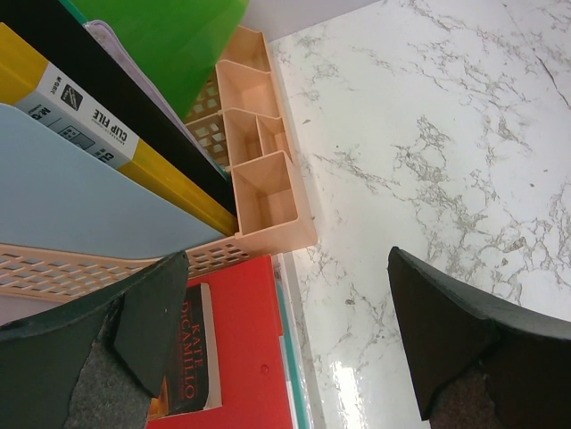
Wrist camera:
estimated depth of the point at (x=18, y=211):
9.3in
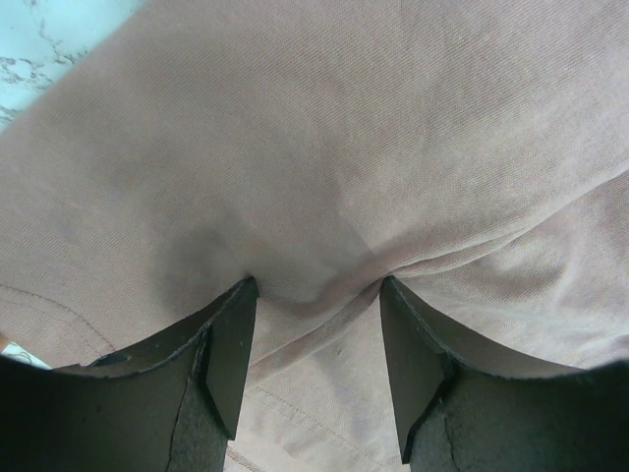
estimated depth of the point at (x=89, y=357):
6.5in
